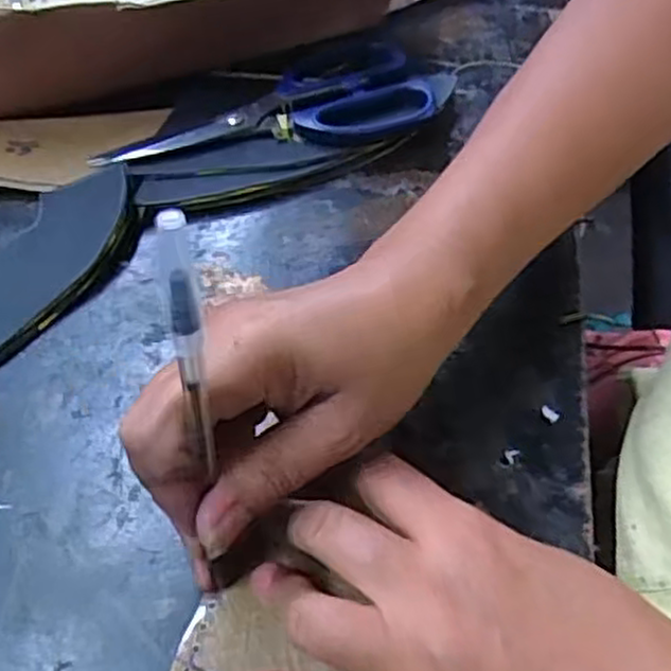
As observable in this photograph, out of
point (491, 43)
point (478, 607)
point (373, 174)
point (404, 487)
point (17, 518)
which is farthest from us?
point (491, 43)

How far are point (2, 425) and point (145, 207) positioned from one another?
0.14 m

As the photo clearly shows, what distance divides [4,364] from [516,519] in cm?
23.7

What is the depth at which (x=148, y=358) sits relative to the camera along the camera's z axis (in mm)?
356

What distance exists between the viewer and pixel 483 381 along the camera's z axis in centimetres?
34.7

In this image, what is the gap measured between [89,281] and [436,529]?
8.59 inches

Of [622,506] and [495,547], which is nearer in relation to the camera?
[495,547]

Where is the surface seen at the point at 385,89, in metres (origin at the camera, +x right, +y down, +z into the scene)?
(0.028, -0.140, 0.444)

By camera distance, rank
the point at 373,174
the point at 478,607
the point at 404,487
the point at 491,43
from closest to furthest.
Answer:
1. the point at 478,607
2. the point at 404,487
3. the point at 373,174
4. the point at 491,43

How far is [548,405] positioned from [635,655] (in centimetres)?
13.0

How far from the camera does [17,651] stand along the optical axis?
11.03 inches

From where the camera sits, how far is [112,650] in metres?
0.28

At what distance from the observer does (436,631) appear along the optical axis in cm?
23.0

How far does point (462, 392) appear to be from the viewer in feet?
1.13

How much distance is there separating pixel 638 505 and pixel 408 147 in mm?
228

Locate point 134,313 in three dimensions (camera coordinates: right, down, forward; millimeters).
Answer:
(-98, -11, 372)

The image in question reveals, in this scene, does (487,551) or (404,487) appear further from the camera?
(404,487)

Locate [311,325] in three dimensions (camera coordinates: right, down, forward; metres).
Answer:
(-0.008, -0.003, 0.254)

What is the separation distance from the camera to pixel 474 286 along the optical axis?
28.5 centimetres

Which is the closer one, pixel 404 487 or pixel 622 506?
pixel 404 487

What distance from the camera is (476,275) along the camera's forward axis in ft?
0.94

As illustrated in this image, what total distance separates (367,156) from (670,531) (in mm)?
245

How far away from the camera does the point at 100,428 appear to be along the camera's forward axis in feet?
1.10
